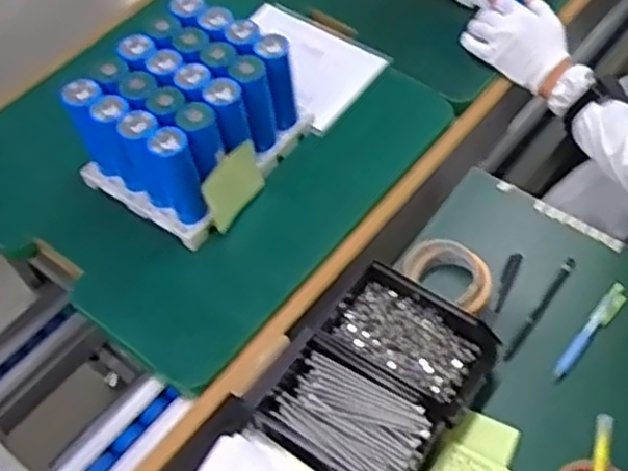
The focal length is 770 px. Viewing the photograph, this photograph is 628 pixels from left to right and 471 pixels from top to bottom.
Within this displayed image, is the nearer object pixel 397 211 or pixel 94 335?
pixel 397 211

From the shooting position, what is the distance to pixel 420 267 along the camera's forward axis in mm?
895

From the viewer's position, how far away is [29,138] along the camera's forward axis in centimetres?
100.0

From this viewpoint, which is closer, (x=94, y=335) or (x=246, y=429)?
(x=246, y=429)

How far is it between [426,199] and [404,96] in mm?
176

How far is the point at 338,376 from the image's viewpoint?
0.786 m

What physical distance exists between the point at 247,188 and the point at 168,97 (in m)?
0.144

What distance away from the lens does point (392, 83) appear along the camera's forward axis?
1.046m

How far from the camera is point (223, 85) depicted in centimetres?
84.8

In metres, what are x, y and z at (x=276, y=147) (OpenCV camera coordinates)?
(-0.045, -0.110, 0.956)

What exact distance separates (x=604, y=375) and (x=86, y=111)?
2.041ft

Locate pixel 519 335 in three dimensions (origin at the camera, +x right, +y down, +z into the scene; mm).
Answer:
(233, 113, 849)

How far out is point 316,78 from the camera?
40.74 inches

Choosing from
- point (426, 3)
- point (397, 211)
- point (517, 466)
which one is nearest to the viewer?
point (517, 466)

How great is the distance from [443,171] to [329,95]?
0.605 ft

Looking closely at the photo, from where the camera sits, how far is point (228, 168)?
2.940ft

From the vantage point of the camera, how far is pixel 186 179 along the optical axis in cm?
84.3

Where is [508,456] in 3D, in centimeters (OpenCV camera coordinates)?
(20.2, 22.7, 77.3)

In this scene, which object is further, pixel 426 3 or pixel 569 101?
pixel 426 3

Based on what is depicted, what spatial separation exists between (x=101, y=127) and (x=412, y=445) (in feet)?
1.510

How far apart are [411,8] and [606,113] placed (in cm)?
36.6

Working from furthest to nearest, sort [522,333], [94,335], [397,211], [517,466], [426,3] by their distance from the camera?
1. [94,335]
2. [426,3]
3. [397,211]
4. [522,333]
5. [517,466]

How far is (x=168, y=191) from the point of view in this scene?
886mm
